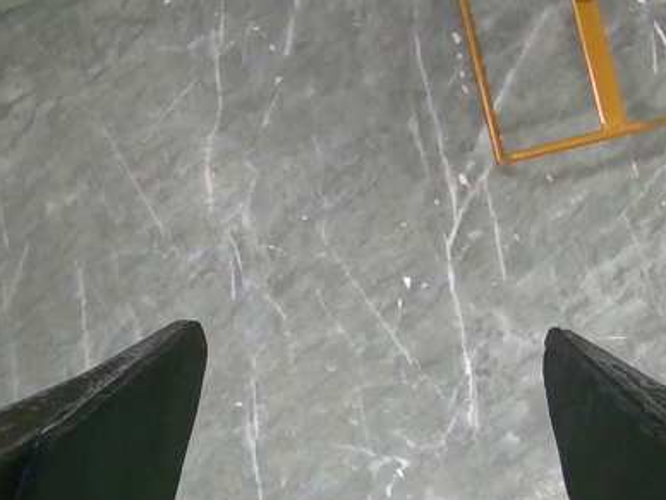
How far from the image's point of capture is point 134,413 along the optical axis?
11.0cm

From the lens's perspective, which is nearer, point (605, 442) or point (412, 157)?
point (605, 442)

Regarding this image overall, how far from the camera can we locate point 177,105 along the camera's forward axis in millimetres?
420

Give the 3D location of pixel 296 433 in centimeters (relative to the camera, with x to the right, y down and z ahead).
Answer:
(-2.1, 11.0, 40.3)

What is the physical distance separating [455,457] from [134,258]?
229 millimetres

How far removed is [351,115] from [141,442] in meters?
0.31

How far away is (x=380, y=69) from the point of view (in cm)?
39.6

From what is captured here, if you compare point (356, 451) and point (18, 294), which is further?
point (18, 294)

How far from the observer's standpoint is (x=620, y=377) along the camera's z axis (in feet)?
0.35

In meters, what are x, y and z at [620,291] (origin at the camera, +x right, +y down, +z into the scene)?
(0.162, 0.023, 0.367)

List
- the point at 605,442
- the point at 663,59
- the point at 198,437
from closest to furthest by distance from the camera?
the point at 605,442
the point at 663,59
the point at 198,437

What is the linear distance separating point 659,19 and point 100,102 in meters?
0.34

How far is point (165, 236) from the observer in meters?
0.42

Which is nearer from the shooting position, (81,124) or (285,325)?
(285,325)

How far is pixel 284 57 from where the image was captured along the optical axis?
16.04 inches

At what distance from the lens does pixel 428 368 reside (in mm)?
388

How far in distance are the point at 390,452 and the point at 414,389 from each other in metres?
0.04

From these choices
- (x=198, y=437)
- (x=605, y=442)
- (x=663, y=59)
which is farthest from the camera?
(x=198, y=437)

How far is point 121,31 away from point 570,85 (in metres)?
0.28

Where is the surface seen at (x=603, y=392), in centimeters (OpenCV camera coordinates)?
(4.3, 2.3, 10.5)

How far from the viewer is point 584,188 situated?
0.37 m

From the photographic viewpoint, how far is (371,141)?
396 millimetres

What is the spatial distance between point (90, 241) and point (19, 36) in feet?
0.46
